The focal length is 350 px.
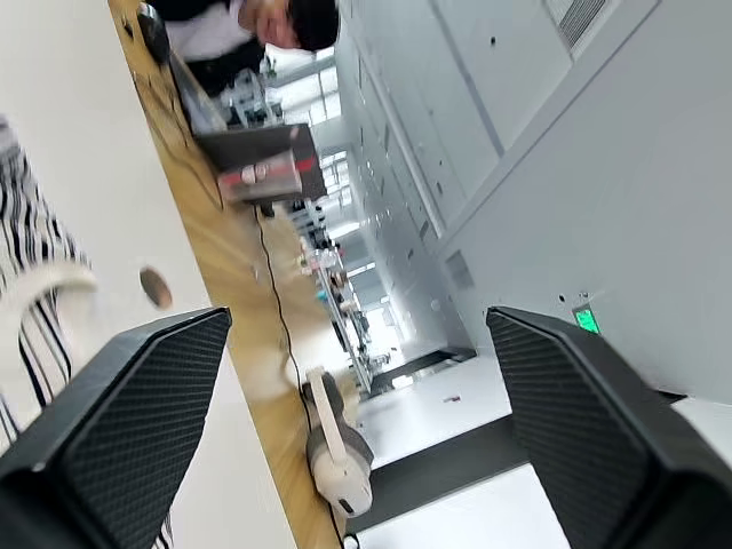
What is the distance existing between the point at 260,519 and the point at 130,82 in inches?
23.87

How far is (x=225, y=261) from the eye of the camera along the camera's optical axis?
613 mm

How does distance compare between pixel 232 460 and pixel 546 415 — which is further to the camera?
pixel 232 460

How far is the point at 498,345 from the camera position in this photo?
9.6cm

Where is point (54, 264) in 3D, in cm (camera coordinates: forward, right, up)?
(24.1, -21.5, 2.1)

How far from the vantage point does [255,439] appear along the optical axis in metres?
0.446

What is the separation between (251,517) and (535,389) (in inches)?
15.42

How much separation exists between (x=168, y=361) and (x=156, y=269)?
0.352m

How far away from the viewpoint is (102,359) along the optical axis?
6.5cm

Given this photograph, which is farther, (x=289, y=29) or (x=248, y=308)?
(x=289, y=29)

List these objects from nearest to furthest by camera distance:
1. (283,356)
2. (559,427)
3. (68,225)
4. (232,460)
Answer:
(559,427) → (68,225) → (232,460) → (283,356)

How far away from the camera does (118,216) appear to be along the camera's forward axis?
345mm

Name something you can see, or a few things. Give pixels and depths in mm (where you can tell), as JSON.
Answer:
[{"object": "gear-laden wooden bench", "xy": [235, 297], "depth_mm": 589}, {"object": "green lit sign", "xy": [588, 317]}]

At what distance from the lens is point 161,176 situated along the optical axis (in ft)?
1.574

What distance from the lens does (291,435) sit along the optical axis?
0.597m

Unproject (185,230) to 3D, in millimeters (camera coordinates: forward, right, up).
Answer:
(499, -254, 93)

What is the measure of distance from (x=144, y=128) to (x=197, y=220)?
0.458 feet

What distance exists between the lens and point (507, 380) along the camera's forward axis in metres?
0.092
